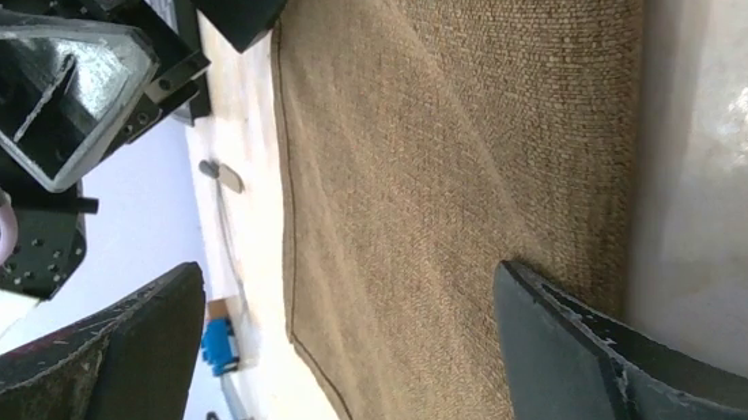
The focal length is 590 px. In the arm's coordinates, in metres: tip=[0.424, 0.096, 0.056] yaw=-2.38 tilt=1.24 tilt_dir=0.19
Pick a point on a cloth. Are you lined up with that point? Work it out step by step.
Cloth: at (459, 33)
Going straight down, the gripper lands at: (474, 251)
Error right in the image ≈ -0.005 m
Error up in the image ≈ 0.059 m
Image right, in the arm's axes = (cos(yaw), sin(yaw)) = (cos(-2.38), sin(-2.38)) = (-0.724, -0.690)
Image up, in the arm's axes = (-sin(yaw), cos(yaw)) = (0.690, -0.724)
Move = error right × image right + error up × image up = -0.005 × (-0.724, -0.690) + 0.059 × (0.690, -0.724) = (0.044, -0.039) m
Goal = tip + move = (0.424, 0.096) + (0.044, -0.039) = (0.468, 0.057) m
Length of the move = √(0.044² + (-0.039)²) = 0.059 m
Lined up (within 0.02 m)? 0.059 ≥ 0.02, so no
